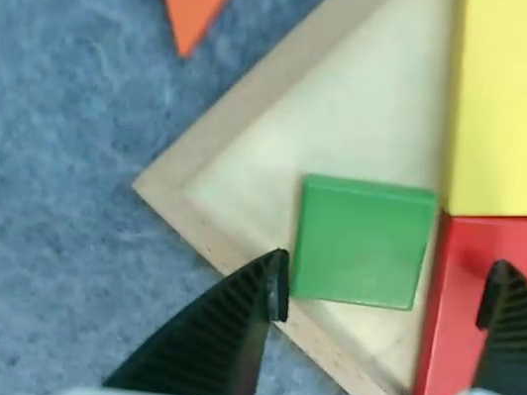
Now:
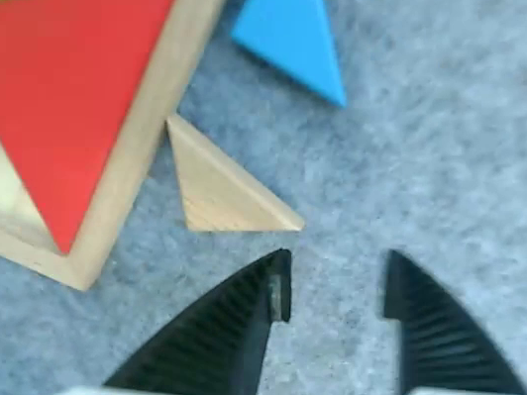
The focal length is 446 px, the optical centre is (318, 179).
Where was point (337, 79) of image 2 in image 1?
out of view
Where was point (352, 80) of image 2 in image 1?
out of view
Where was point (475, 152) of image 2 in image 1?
out of view
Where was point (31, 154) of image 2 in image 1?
[456, 335]
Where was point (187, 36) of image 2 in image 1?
out of view
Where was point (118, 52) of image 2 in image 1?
out of view
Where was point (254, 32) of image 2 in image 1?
out of view
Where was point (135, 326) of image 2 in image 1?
out of view
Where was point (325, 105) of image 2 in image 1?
out of view
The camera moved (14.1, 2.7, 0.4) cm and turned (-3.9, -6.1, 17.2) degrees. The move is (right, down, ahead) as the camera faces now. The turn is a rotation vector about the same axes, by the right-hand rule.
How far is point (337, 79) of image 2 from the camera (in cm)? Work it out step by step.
Same point in image 1: out of view, so can't triangulate
Depth by eye ≈ 11.4 cm
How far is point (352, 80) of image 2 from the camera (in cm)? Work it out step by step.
Same point in image 1: out of view, so can't triangulate
Depth by eye ≈ 12.3 cm
